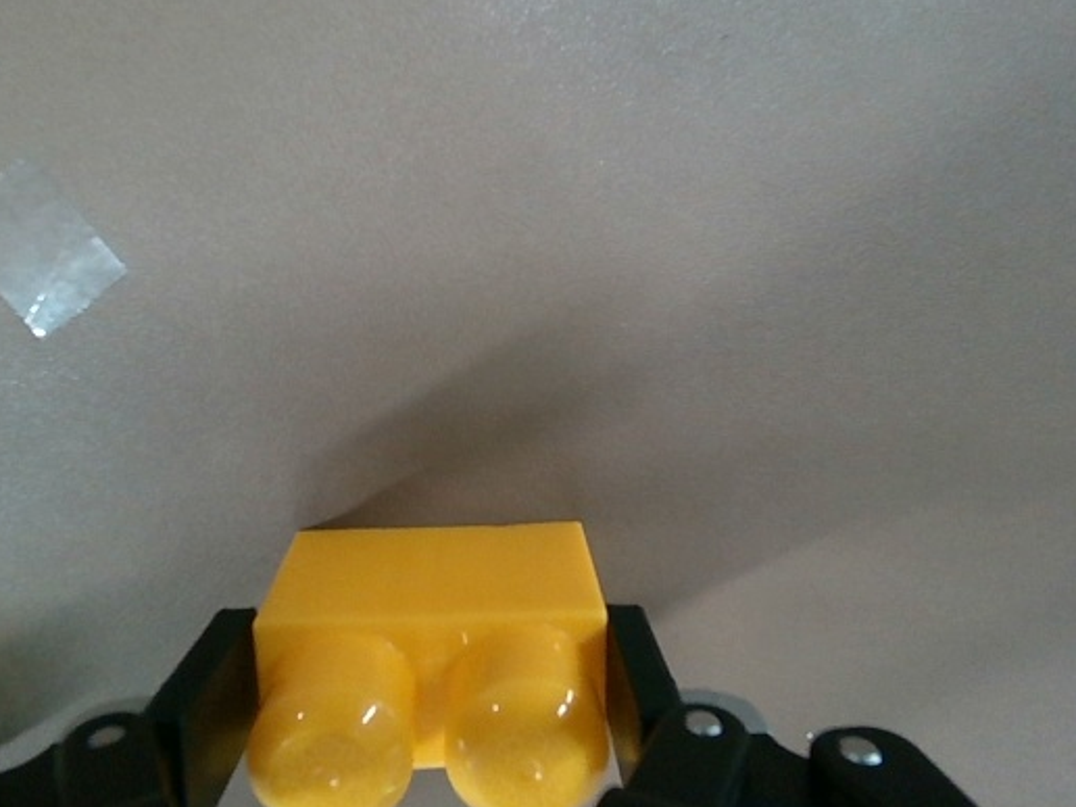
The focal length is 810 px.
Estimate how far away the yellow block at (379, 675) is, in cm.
14.1
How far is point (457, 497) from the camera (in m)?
0.175
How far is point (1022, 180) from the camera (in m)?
0.166
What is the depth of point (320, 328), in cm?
16.7
